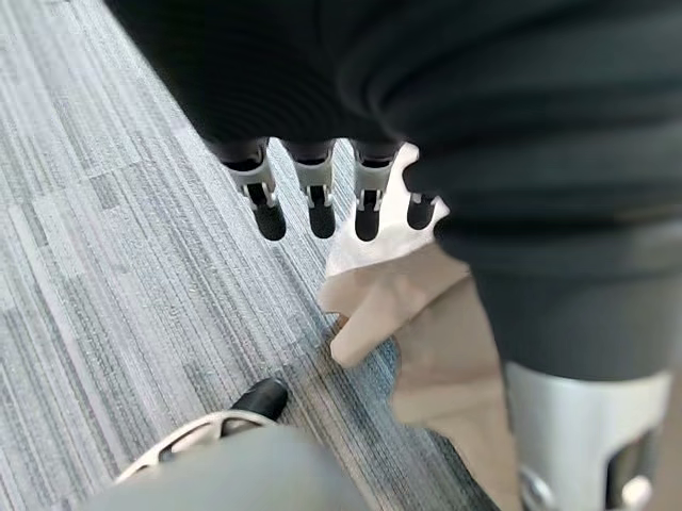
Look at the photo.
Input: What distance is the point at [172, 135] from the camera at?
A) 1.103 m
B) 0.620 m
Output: B)
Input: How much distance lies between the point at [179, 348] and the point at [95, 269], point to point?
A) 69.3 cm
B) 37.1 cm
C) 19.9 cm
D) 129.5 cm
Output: C)
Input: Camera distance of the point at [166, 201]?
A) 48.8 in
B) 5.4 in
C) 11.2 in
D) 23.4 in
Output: D)
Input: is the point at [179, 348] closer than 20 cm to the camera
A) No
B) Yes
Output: A)
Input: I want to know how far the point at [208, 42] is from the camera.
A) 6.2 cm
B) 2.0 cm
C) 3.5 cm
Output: A)
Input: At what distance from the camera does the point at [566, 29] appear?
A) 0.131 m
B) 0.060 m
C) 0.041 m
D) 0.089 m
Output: C)
